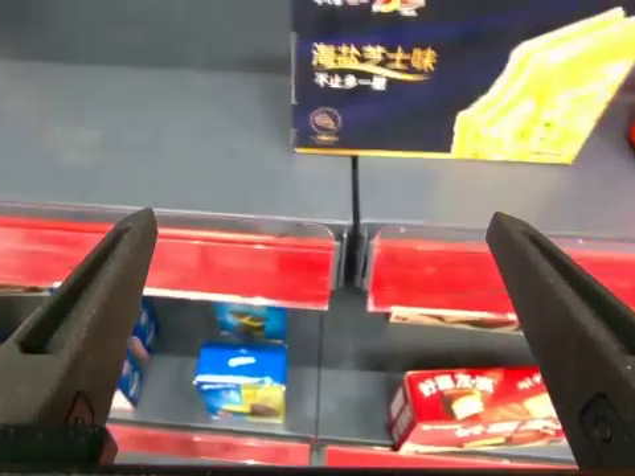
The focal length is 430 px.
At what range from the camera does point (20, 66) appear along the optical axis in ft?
0.988

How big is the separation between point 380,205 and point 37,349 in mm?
178

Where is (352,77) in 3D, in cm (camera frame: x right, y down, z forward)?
(1.7, -8.0, 21.8)

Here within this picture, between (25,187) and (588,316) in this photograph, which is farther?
(25,187)

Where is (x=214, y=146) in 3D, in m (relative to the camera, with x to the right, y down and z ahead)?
(-0.061, -0.054, 0.254)

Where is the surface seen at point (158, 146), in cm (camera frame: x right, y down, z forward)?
(-9.5, -5.5, 25.2)

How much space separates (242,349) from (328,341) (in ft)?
0.581

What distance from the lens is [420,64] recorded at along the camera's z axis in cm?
21.3

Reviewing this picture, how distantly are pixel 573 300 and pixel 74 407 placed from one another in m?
0.099

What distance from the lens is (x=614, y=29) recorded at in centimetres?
19.8

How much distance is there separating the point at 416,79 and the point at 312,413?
457 millimetres

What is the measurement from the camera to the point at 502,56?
208 mm

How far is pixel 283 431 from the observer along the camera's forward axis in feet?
1.766

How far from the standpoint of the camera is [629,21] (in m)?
0.195

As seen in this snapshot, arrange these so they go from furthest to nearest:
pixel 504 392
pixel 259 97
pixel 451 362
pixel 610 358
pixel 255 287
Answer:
pixel 451 362
pixel 504 392
pixel 259 97
pixel 255 287
pixel 610 358

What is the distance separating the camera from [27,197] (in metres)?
0.224

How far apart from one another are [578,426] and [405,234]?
0.136 meters

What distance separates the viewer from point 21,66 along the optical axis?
30.1 cm

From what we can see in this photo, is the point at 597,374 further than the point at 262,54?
No

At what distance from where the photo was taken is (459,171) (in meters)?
0.249

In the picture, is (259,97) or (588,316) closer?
(588,316)

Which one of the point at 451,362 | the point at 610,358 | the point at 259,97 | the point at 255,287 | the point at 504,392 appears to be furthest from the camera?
the point at 451,362

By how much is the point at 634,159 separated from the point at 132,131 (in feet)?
0.981
